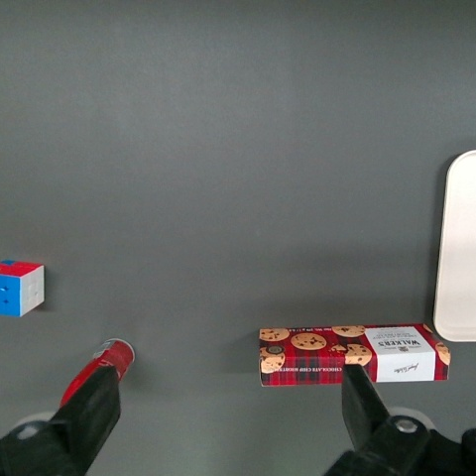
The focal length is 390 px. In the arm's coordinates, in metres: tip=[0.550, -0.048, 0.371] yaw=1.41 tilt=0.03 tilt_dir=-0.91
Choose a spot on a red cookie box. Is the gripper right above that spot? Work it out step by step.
Red cookie box: pixel (352, 354)
Where the gripper would land: (250, 231)
Offset right in the picture ≈ 0.124 m
Offset up in the picture ≈ -0.140 m
Picture right, in the arm's axes = (cos(yaw), sin(yaw)) = (cos(1.41), sin(1.41)) = (0.160, 0.987)
Picture up, in the arm's axes = (-sin(yaw), cos(yaw)) = (-0.987, 0.160)
Move = offset right × picture right + offset up × picture up = 0.124 × (0.160, 0.987) + (-0.140) × (-0.987, 0.160) = (0.158, 0.100) m
Target = tip + move = (0.550, -0.048) + (0.158, 0.100) = (0.708, 0.052) m
Length of the move = √(0.158² + 0.100²) = 0.187 m
Lined up (within 0.02 m)? 0.187 ≥ 0.02, so no
